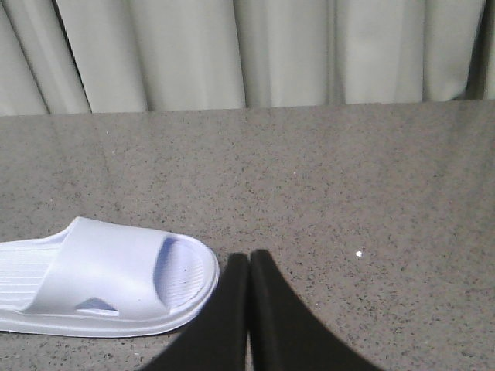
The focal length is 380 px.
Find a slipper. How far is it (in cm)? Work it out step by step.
Location: (97, 278)
Edge pixels: (109, 223), (109, 336)
Span in pixels = 336 - 223 = 113 px
Real span ≈ 9.2 cm
Distance = focal length × real span / span in pixels = 380 × 9.2 / 113 = 30.9 cm
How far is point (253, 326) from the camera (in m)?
0.091
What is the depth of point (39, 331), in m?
0.297
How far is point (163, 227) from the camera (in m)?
0.398
